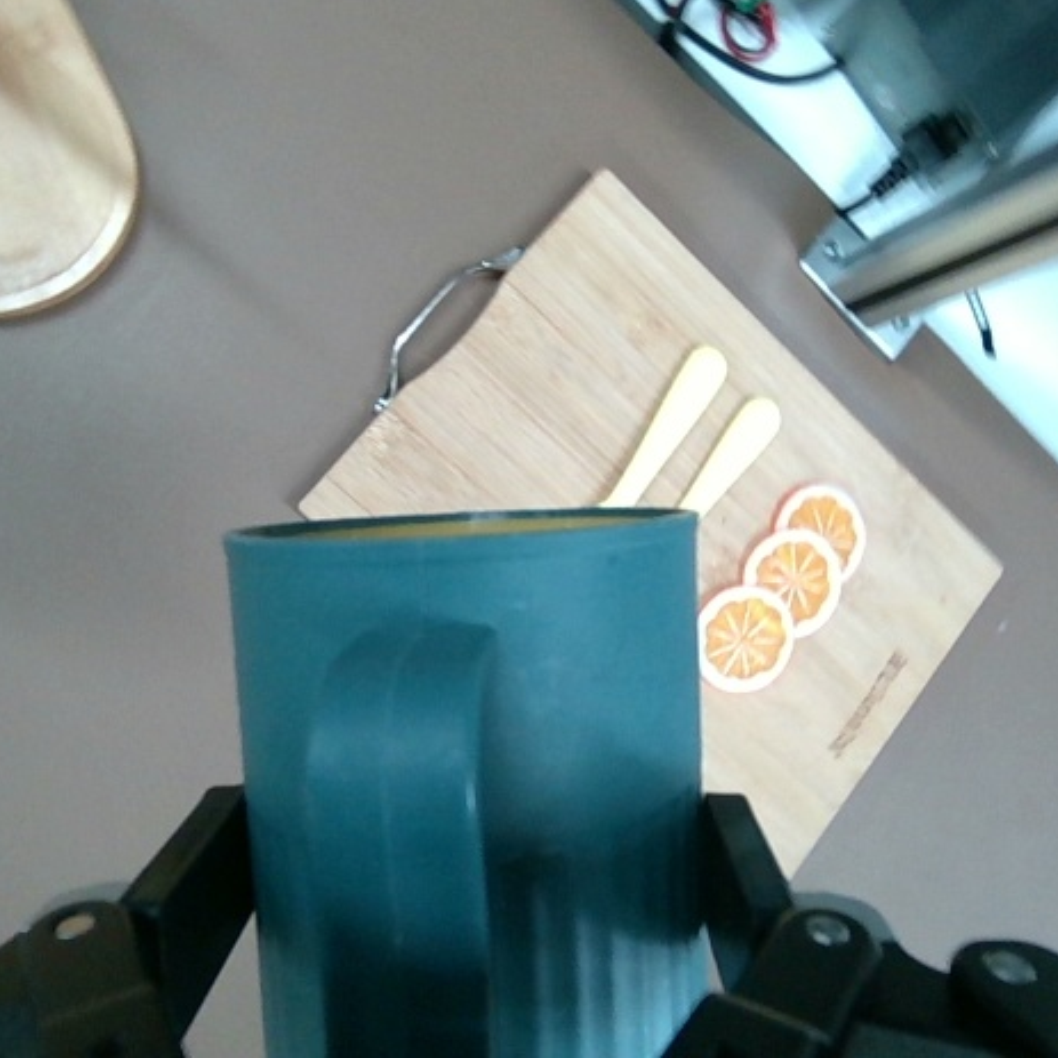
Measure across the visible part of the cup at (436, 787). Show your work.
True size ≈ 6.5 cm
Opposite edges: (247, 793), (699, 781)
Size in pixels = √((699 - 247)² + (793 - 781)²) = 452 px
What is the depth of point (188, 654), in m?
0.419
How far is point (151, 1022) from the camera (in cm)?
8.5
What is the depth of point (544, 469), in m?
0.448
